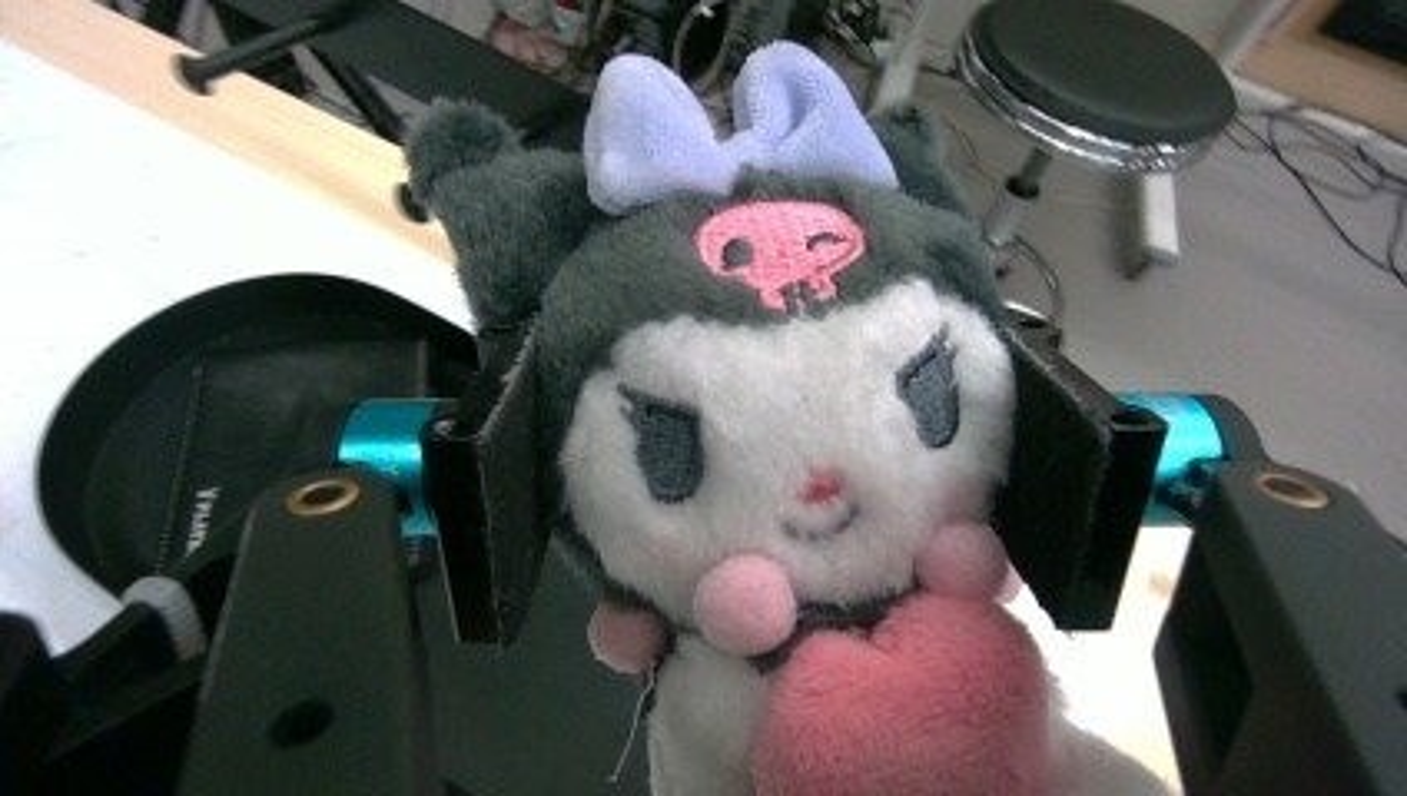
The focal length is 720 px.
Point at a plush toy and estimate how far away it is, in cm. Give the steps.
Location: (744, 273)
Edge pixels: (556, 525), (1010, 379)
Apparent size = sqrt((1010 - 556)^2 + (525 - 379)^2) = 477 px
True size ≈ 6.1 cm
Distance = focal length * true size / apparent size = 720 * 6.1 / 477 = 9.2 cm
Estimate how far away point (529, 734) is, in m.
0.262
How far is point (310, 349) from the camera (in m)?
0.316
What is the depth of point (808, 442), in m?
0.083
